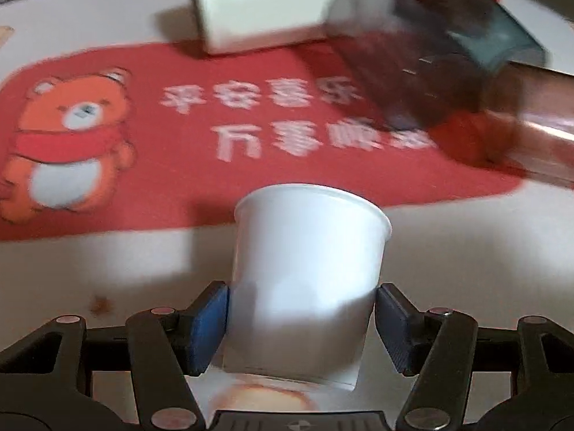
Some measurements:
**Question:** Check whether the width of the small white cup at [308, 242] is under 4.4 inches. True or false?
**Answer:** True

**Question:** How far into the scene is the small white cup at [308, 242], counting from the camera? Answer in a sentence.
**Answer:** The distance between the lens and the small white cup at [308, 242] is 5.2 inches.

